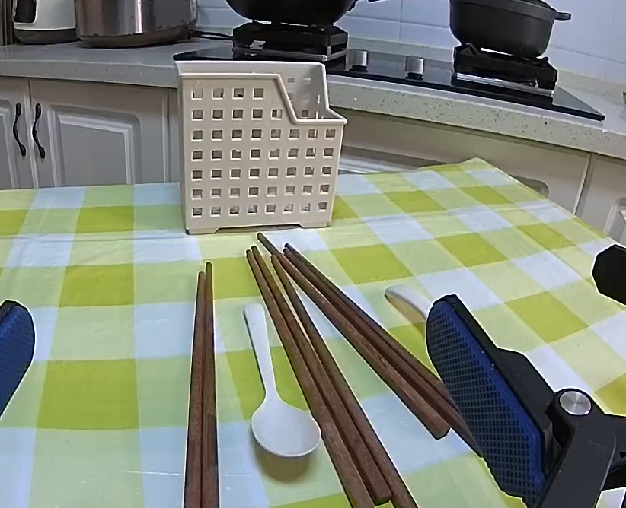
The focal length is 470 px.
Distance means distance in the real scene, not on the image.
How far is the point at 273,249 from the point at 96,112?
0.644 m

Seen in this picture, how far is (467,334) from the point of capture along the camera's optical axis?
10.2 cm

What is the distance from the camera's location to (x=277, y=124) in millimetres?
383

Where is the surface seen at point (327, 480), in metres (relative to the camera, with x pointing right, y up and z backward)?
(0.011, -0.113, -0.215)

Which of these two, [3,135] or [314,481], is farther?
[3,135]

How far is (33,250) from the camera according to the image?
1.156 feet

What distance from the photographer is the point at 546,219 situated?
0.518m

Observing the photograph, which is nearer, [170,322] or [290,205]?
[170,322]

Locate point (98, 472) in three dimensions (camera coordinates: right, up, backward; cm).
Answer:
(-9.8, -11.2, -19.5)

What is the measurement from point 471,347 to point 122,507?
17.4 centimetres

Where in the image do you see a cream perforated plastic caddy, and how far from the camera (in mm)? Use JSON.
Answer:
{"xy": [259, 146], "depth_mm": 389}

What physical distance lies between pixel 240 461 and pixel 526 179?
633 millimetres

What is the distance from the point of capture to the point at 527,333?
0.331 metres

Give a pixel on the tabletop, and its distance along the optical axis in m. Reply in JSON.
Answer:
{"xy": [92, 319], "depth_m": 0.295}

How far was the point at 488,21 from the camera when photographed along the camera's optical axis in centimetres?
75.9

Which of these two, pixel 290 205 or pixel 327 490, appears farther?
pixel 290 205

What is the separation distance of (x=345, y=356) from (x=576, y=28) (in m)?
1.175

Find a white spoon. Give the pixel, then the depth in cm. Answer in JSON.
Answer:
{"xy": [277, 401], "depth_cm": 25.5}

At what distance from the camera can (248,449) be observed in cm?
22.6

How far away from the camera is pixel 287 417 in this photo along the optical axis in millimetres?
246
